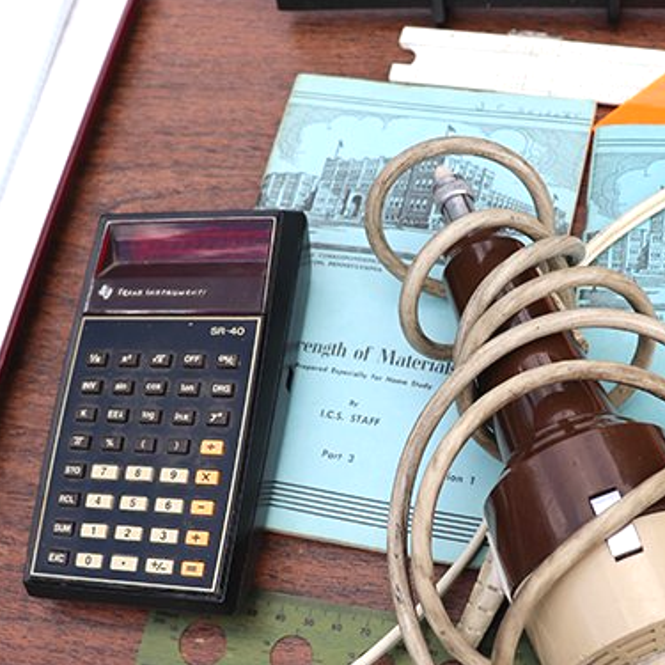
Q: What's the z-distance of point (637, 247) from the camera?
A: It's 63.3 cm away.
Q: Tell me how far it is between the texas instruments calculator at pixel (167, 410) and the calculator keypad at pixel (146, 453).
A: They're about 1.9 cm apart.
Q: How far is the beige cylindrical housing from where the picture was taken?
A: It's roughly 49.5 cm from the lens.
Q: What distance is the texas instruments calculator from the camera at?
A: 60.9 cm or so.
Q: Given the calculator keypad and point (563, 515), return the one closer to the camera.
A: point (563, 515)
